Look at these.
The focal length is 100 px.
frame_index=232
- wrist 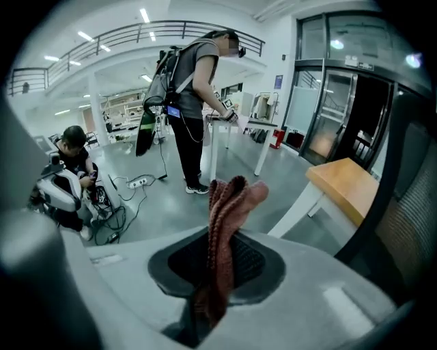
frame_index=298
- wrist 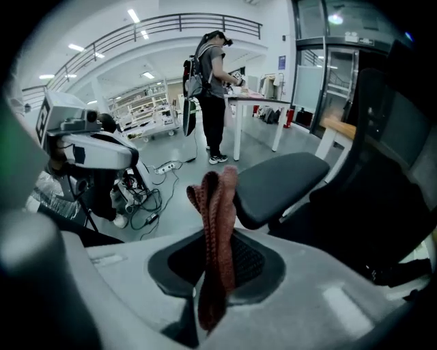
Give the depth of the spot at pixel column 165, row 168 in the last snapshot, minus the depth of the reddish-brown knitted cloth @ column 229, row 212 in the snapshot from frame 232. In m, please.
1.20
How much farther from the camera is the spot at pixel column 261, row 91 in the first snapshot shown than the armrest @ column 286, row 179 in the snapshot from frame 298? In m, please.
2.58
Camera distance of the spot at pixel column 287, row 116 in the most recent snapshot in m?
2.29
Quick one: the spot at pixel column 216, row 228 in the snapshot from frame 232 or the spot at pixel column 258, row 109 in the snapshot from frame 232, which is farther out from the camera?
spot at pixel column 258, row 109 in the snapshot from frame 232
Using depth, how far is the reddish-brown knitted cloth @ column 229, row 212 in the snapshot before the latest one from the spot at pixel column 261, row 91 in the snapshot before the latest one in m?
4.13
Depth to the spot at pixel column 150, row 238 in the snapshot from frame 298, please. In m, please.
0.68
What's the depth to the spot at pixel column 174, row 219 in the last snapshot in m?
0.81
